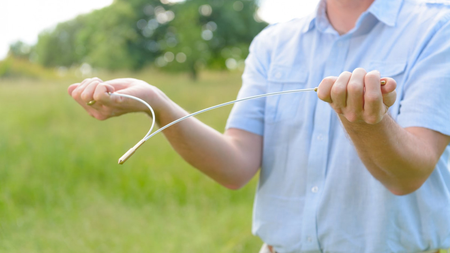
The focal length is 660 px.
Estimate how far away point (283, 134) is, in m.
1.15
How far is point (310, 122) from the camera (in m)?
1.12
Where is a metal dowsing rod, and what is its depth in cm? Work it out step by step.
Pixel: (206, 109)
Edges: (89, 105), (382, 80)
Apparent size = √((382 - 89)² + (105 - 80)²) = 294 px
Real size ≈ 40.0 cm
Depth = focal length · real size / apparent size = 660 · 40.0 / 294 = 89.8 cm
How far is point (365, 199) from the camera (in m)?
1.08
